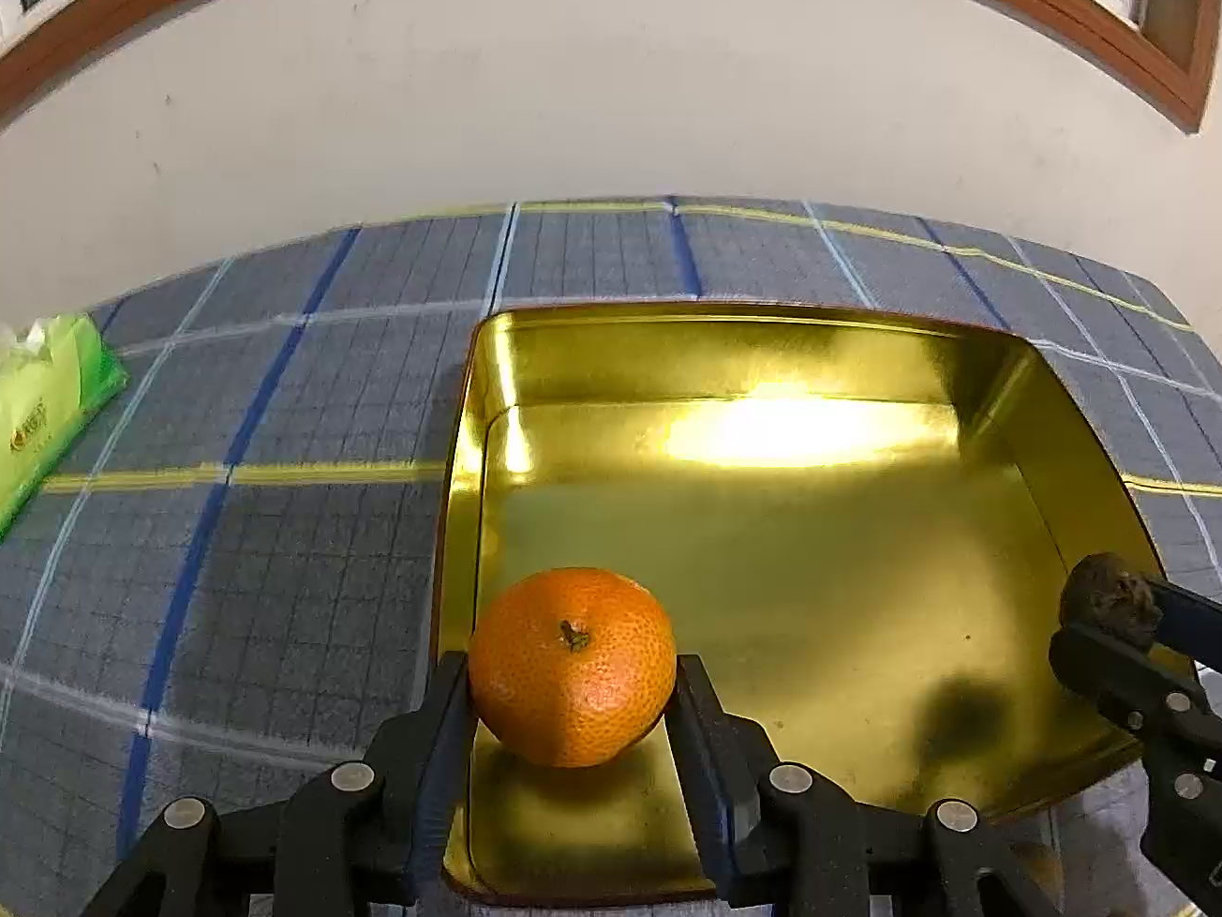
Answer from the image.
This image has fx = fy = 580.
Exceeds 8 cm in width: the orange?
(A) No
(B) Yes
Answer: (A) No
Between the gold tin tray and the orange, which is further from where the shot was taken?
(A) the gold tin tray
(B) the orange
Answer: (A) the gold tin tray
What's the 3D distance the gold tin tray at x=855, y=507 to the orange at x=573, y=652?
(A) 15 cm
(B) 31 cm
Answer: (A) 15 cm
